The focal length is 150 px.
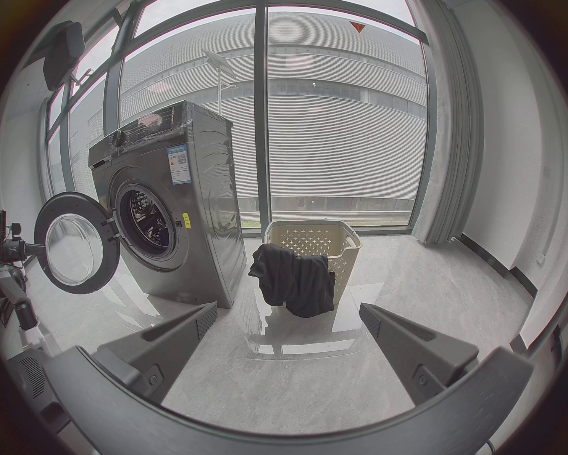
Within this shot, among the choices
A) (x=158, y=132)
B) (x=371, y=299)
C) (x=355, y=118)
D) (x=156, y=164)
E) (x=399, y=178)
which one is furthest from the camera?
(x=399, y=178)

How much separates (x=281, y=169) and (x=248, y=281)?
2.771 feet

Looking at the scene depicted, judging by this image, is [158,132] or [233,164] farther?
[233,164]

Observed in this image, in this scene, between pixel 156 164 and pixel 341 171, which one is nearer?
pixel 156 164

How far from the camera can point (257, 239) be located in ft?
4.245

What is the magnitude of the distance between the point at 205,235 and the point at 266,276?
0.249m

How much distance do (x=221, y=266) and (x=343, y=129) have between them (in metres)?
1.230

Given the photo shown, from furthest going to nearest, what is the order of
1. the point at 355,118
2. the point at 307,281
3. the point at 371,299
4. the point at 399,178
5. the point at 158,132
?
the point at 399,178
the point at 355,118
the point at 371,299
the point at 307,281
the point at 158,132

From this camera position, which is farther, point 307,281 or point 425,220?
point 425,220

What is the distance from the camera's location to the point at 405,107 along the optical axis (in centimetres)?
87.6

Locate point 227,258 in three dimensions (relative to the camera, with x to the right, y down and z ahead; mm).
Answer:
(-250, 144, 659)

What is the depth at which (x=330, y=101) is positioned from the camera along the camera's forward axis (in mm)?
918

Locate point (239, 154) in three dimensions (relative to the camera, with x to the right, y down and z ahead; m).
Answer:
(-0.326, -0.533, 1.055)

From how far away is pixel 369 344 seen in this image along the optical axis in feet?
1.619

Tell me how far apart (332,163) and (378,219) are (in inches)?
28.49

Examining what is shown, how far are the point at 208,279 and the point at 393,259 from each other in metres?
1.208

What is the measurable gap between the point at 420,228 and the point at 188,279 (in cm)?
177.0

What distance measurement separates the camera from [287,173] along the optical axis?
117.1cm

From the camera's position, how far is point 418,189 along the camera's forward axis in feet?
3.948

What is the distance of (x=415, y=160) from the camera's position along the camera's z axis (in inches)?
42.79

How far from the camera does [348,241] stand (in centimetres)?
69.0

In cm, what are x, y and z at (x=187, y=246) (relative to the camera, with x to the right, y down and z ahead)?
(-35.3, 7.5, 50.7)

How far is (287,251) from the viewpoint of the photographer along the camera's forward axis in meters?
0.521
